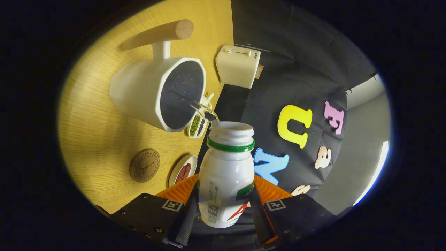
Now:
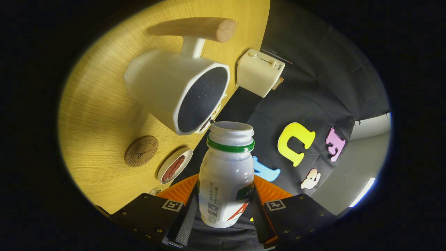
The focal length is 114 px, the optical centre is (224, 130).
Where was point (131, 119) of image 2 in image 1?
[126, 134]
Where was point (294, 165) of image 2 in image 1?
[301, 147]
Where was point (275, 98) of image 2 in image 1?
[262, 87]
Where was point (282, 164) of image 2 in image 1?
[289, 148]
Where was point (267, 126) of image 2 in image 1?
[262, 115]
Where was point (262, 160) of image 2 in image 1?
[267, 149]
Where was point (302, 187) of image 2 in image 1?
[317, 167]
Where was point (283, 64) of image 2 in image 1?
[258, 52]
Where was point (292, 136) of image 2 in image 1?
[290, 118]
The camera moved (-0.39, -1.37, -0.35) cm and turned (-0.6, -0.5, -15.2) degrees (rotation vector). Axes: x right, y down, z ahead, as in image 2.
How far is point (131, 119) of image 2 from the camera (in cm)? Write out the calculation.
Same point in image 1: (126, 134)
Lens distortion: too large to triangulate
Depth by eye ≈ 12.6 cm
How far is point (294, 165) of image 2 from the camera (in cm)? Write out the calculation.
Same point in image 1: (301, 147)
Lens distortion: too large to triangulate
Depth by eye ≈ 66.4 cm
